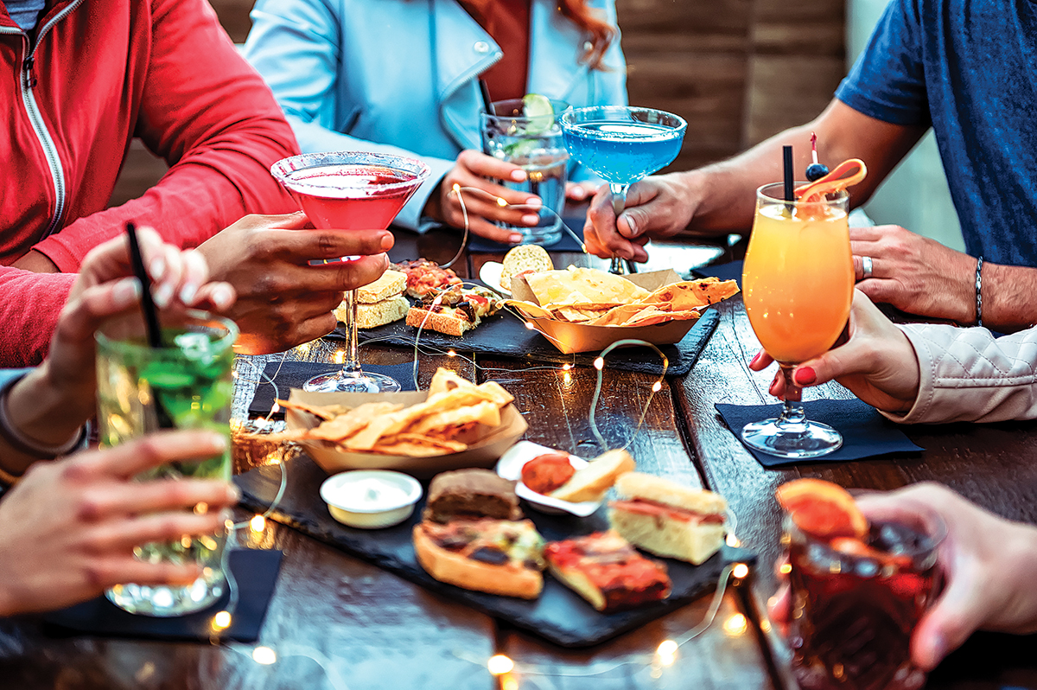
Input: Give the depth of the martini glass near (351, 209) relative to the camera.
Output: 104.1 cm.
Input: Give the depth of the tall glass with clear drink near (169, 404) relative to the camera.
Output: 75.9 cm.
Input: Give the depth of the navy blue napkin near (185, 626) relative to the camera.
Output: 76.9 cm.
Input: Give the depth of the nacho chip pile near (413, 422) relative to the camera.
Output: 91.4 cm.
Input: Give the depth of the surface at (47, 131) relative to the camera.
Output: 129.6 cm.
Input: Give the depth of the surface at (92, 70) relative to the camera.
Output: 135.2 cm.
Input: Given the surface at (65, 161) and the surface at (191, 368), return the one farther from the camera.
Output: The surface at (65, 161).
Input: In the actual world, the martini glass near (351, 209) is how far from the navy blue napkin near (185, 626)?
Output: 37.0 cm.
